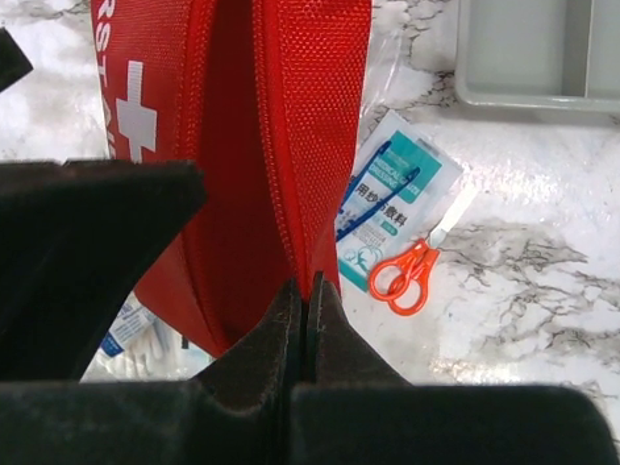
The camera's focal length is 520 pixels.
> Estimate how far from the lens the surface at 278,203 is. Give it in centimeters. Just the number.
12.2
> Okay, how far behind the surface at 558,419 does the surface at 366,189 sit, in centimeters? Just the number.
28.7
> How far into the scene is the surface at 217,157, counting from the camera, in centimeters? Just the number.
13.9
